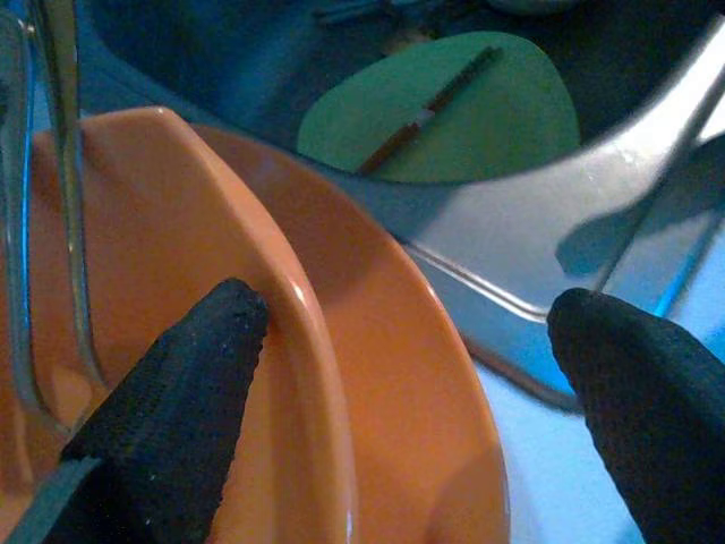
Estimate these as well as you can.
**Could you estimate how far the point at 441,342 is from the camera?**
13.4 cm

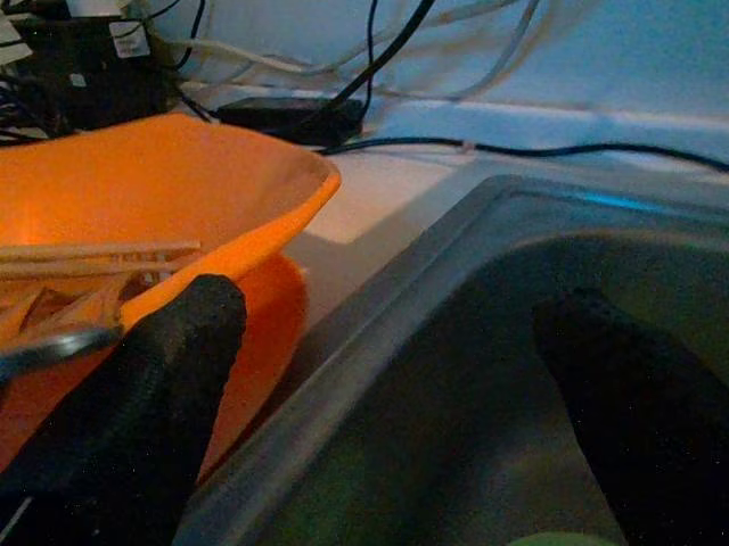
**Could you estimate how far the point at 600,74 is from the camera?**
32.2 cm

